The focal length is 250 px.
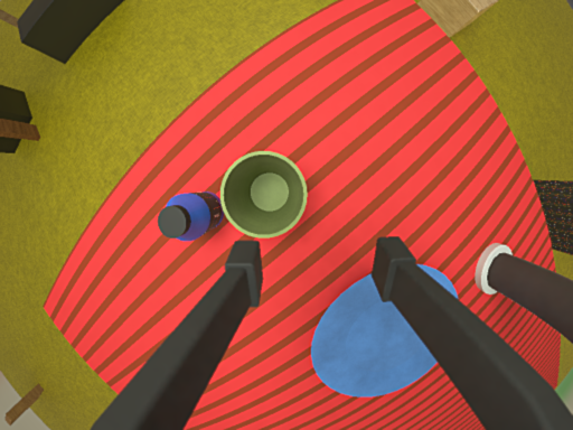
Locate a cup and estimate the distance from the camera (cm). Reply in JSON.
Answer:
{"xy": [263, 194], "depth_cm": 31.0}

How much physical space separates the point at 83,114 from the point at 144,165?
1168 millimetres

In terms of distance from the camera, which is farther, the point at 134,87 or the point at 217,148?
the point at 134,87

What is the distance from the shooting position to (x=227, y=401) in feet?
1.168

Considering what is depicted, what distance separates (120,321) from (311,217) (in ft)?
1.208

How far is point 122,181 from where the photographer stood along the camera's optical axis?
309mm

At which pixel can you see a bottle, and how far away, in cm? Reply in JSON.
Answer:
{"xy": [190, 215], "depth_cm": 22.4}

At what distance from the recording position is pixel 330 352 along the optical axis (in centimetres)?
33.1

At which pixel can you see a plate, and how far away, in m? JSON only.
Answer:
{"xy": [369, 343], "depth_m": 0.337}

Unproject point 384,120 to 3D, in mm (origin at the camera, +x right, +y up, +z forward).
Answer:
(133, 128, 303)

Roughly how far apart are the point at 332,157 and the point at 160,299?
12.71 inches

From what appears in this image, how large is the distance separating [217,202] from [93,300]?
0.313 metres

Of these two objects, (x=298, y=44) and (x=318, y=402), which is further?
(x=318, y=402)

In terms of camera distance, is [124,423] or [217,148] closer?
[124,423]

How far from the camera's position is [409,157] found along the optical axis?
30.9cm

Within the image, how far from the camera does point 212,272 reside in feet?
1.068

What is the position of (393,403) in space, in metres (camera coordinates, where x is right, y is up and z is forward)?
(0.212, -0.375, 0.363)

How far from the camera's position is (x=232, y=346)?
340 mm

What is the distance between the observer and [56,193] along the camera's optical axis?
977mm

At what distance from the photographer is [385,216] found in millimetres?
318
